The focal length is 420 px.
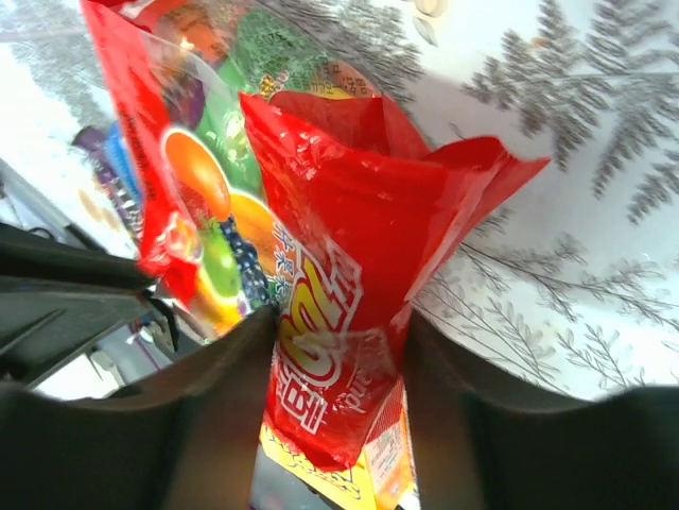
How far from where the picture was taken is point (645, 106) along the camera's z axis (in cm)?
10.8

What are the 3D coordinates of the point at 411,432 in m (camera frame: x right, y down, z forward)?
(0.021, 0.051, 0.121)

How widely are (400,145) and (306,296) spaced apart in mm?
58

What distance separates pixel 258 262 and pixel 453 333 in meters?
0.098

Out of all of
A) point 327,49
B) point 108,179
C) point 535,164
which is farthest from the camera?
point 108,179

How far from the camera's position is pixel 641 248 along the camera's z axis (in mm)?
125

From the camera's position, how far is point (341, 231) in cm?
10.2

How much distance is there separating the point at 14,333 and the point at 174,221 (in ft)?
0.303

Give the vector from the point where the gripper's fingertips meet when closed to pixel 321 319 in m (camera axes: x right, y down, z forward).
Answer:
(-0.004, -0.002, -0.028)

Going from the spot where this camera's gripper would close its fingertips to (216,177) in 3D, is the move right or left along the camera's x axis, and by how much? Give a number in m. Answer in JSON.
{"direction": "left", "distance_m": 0.041}

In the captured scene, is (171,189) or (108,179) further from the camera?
(108,179)

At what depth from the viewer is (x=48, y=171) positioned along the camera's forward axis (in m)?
0.439

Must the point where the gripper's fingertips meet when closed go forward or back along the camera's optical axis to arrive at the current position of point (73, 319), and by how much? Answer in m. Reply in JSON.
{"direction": "forward", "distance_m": 0.045}

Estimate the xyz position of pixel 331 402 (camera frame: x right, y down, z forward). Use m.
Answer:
(-0.003, 0.047, 0.138)

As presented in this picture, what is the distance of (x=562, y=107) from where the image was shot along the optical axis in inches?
4.71

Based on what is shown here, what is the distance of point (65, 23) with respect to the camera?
0.869 feet

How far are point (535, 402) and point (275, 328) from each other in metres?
0.094

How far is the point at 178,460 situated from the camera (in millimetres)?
62

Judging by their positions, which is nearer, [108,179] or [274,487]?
[108,179]

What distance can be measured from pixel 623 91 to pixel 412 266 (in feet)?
0.242

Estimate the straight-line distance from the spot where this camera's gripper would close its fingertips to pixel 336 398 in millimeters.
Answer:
29

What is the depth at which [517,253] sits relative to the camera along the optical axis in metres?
0.151

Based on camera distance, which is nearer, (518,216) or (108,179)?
(518,216)

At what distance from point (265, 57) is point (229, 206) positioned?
0.050 m

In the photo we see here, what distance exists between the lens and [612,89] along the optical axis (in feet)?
0.361

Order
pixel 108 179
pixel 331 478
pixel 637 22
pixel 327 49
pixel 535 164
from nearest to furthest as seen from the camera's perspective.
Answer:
pixel 637 22 → pixel 535 164 → pixel 327 49 → pixel 331 478 → pixel 108 179

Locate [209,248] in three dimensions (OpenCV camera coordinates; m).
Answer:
(-0.053, -0.005, 0.169)
